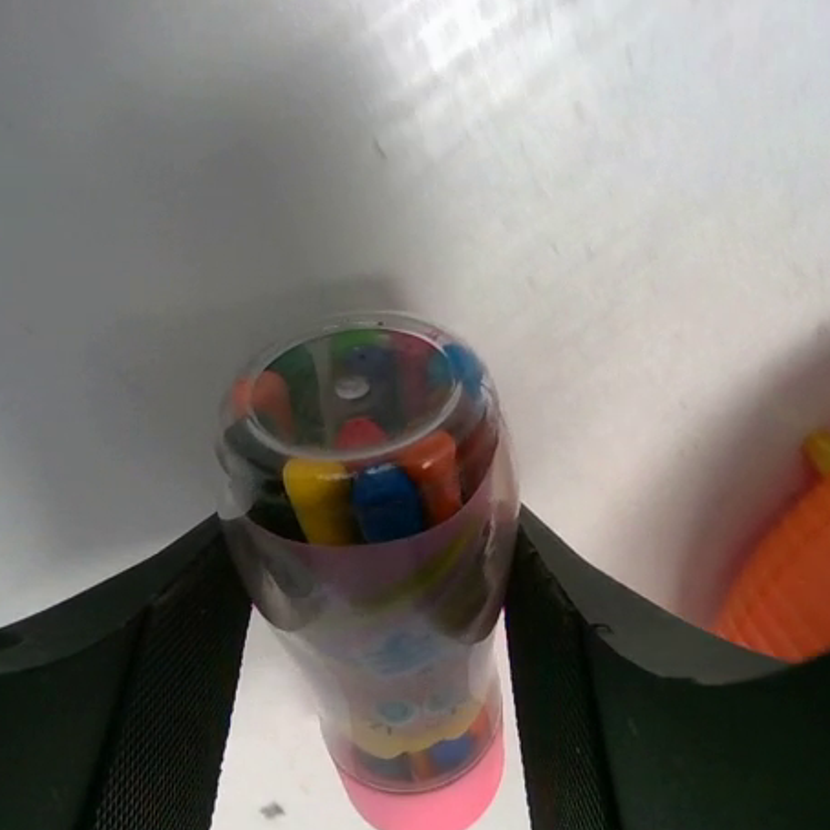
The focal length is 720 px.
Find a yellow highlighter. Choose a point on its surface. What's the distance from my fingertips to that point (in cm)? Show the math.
Where the fingertips would meet: at (377, 513), depth ≈ 14.9 cm
Yellow highlighter: at (317, 485), depth ≈ 10.0 cm
Ahead = object depth − fingertip depth = 10.0 − 14.9 = -4.9 cm
Right of the fingertips ≈ -0.6 cm
Down from the fingertips ≈ -0.9 cm
Distance = √(ahead² + right² + down²) = √((-4.9)² + (-0.6)² + (-0.9)²) = 5.0 cm
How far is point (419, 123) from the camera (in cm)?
11.2
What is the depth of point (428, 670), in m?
0.124
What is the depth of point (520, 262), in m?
0.131
